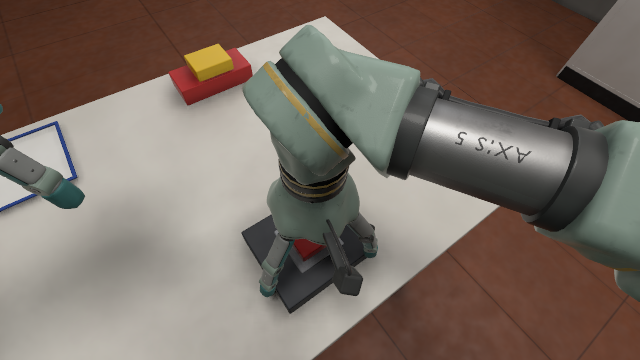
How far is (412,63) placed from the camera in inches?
73.49

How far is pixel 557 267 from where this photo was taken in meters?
1.20

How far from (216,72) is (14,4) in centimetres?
259.2

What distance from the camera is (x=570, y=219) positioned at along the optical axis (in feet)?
0.48

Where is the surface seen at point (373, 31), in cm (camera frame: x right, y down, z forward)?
(35.6, -98.8, 203.7)

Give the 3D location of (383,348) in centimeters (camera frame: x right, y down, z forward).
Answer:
(21.4, 56.8, 103.3)

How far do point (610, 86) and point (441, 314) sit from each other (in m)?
1.60

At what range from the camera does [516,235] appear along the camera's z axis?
1272 millimetres

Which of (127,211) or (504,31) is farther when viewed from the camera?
(504,31)

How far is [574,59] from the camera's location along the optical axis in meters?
1.73

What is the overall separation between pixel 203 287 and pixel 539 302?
1.24 metres

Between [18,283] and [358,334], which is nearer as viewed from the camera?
[18,283]

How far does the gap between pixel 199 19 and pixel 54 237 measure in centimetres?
202.5

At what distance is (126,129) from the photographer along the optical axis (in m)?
0.56

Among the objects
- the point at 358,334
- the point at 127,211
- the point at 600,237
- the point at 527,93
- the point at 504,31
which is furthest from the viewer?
the point at 504,31

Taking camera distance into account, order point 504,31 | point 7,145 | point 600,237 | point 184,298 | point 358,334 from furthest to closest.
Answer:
point 504,31 > point 358,334 > point 184,298 > point 7,145 > point 600,237

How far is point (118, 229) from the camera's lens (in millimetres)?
452

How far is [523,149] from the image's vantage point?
0.15 meters

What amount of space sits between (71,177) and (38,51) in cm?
198.9

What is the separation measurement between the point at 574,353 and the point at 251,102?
4.614ft

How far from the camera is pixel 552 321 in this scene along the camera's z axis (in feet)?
3.59

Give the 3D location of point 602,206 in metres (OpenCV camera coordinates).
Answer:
(0.123, 0.012, 0.133)

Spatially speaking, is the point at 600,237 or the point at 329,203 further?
the point at 329,203
